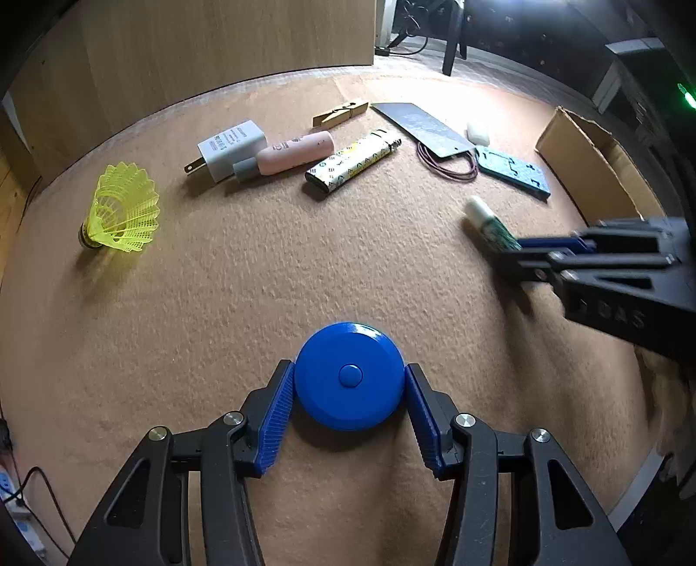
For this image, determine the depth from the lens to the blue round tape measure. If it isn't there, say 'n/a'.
~110 millimeters.

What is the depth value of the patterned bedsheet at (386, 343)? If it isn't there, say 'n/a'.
n/a

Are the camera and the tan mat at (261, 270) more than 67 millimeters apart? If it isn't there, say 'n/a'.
Yes.

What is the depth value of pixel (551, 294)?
~149 millimeters.

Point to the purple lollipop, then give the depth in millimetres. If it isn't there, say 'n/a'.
n/a

